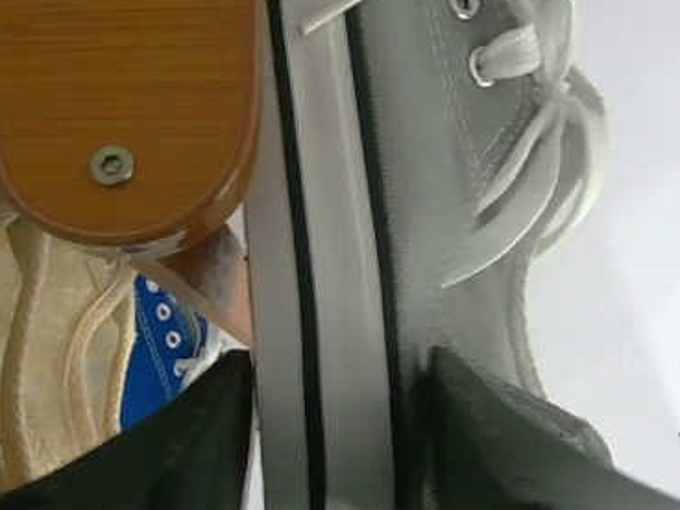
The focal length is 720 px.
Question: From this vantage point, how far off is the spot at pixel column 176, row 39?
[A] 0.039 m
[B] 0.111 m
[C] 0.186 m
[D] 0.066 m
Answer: B

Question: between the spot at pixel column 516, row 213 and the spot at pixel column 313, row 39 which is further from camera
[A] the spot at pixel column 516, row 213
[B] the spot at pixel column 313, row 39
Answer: A

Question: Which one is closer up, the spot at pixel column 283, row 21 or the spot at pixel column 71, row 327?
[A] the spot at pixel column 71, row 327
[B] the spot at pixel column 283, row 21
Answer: B

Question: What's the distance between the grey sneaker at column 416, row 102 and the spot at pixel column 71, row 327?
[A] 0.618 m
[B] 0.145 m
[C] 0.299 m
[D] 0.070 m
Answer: B

